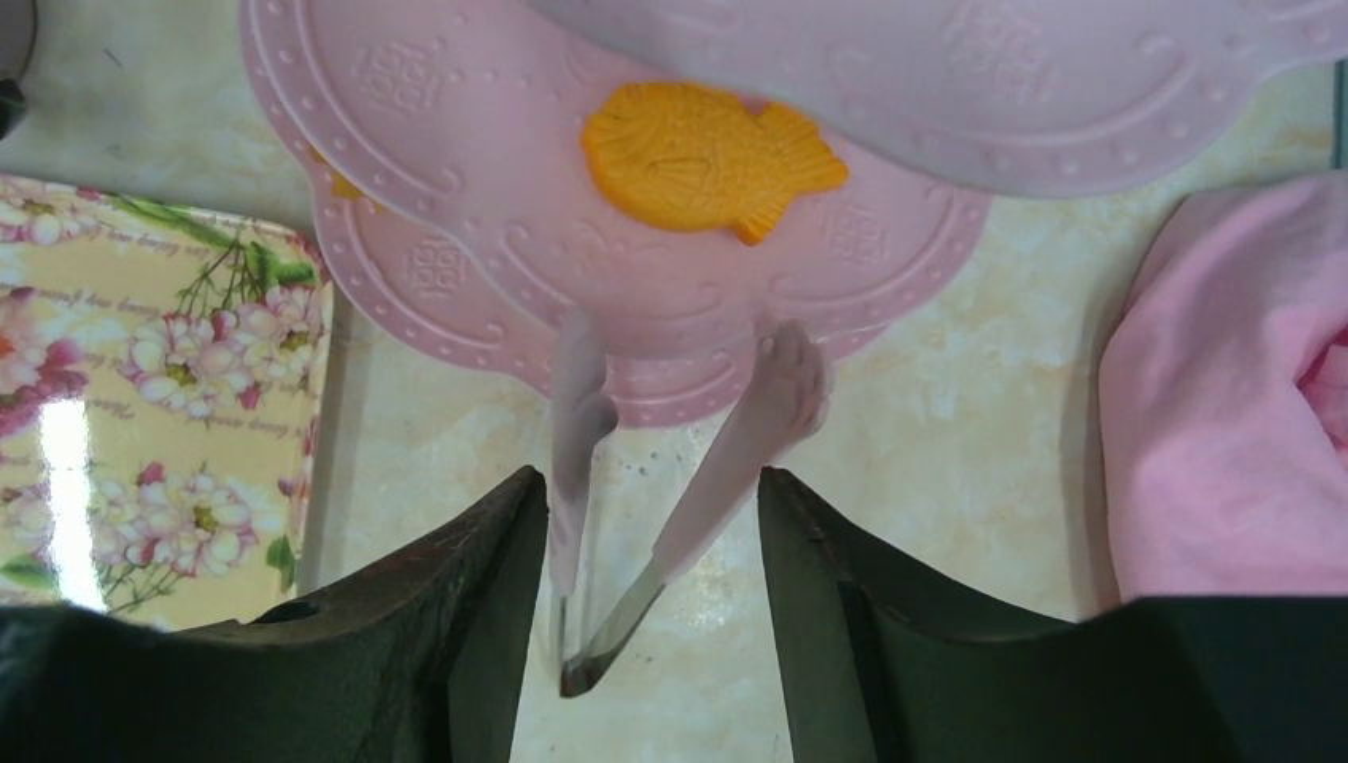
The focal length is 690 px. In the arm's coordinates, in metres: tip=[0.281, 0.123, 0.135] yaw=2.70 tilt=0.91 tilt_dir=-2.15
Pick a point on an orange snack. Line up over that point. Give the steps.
Orange snack: at (704, 166)
Where the gripper would land: (609, 447)
Error right in the image: about 0.010 m
Error up in the image: about 0.070 m
Image right, in the arm's axes = (cos(yaw), sin(yaw)) = (cos(2.70), sin(2.70)) = (-0.904, 0.427)
Image up, in the arm's axes = (-sin(yaw), cos(yaw)) = (-0.427, -0.904)
Move = error right * image right + error up * image up = 0.010 * (-0.904, 0.427) + 0.070 * (-0.427, -0.904) = (-0.039, -0.059) m
Goal = tip + move = (0.281, 0.123) + (-0.039, -0.059) = (0.242, 0.064) m
Length of the move = sqrt((-0.039)^2 + (-0.059)^2) = 0.071 m
Already lined up (within 0.02 m)? 0.071 >= 0.02, so no
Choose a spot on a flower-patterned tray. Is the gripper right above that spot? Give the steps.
Flower-patterned tray: at (166, 301)
Where the gripper would land: (609, 447)
Error right in the image: about -0.153 m
Error up in the image: about 0.052 m
Image right, in the arm's axes = (cos(yaw), sin(yaw)) = (cos(2.70), sin(2.70)) = (-0.904, 0.427)
Image up, in the arm's axes = (-sin(yaw), cos(yaw)) = (-0.427, -0.904)
Move = error right * image right + error up * image up = -0.153 * (-0.904, 0.427) + 0.052 * (-0.427, -0.904) = (0.116, -0.112) m
Goal = tip + move = (0.281, 0.123) + (0.116, -0.112) = (0.397, 0.011) m
Length of the move = sqrt(0.116^2 + (-0.112)^2) = 0.161 m
Lined up (within 0.02 m)? 0.161 >= 0.02, so no
